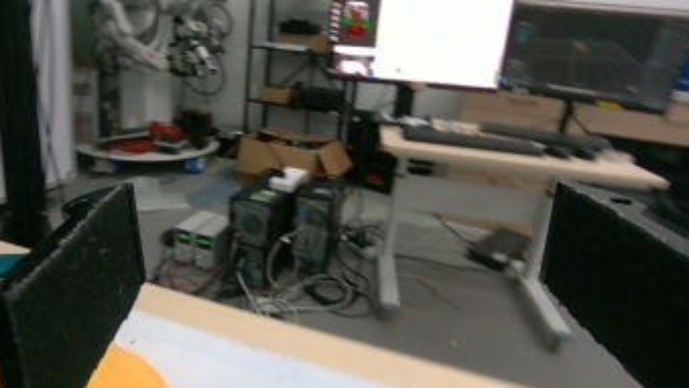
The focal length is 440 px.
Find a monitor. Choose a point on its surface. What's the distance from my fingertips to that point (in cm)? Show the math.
Where the fingertips would meet: at (329, 204), depth: about 11.2 cm
Monitor: at (419, 31), depth: about 159.2 cm
Forward = object depth - fingertip depth = 159.2 - 11.2 = 148.0 cm
Right of the fingertips: about 44.4 cm
Down from the fingertips: about -53.7 cm
Straight-line distance = sqrt(forward^2 + right^2 + down^2) = sqrt(148.0^2 + 44.4^2 + (-53.7)^2) = 163.6 cm
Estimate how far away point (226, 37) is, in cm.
349.5
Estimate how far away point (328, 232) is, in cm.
178.4
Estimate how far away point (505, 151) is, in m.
1.41
